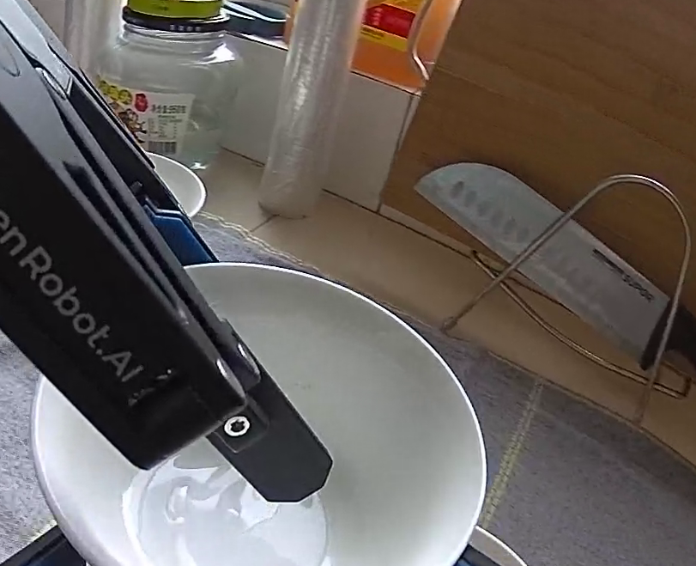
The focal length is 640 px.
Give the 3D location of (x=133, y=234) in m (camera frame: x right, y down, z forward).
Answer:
(-0.031, -0.007, 0.089)

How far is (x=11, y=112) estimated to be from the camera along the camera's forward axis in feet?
0.214

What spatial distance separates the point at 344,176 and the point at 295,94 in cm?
10.4

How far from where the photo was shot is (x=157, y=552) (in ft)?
0.438

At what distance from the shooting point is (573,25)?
36.7 centimetres

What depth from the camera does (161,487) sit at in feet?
0.489

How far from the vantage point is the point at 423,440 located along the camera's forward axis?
15.5 cm

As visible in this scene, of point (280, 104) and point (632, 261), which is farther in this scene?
point (280, 104)

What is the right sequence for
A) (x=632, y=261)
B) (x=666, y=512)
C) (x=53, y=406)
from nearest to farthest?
(x=53, y=406)
(x=666, y=512)
(x=632, y=261)

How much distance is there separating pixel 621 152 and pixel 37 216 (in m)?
0.371

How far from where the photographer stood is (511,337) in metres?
0.432

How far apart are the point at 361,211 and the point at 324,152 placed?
0.075 m

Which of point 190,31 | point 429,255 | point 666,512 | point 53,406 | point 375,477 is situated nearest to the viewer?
point 53,406

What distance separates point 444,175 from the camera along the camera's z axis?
15.87 inches

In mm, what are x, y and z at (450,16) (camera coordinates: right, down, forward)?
(80, -200, 446)

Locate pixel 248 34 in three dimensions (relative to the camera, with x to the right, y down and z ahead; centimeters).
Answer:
(-7.9, -21.8, 52.2)

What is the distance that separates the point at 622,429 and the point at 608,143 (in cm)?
18.0

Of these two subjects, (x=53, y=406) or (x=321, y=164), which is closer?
(x=53, y=406)

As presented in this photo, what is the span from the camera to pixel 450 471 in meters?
0.143

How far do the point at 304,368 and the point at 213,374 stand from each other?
9.1 centimetres

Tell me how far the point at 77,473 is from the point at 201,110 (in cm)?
39.2

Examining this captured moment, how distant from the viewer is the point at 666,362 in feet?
1.215

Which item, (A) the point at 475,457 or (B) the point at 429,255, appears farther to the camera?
(B) the point at 429,255
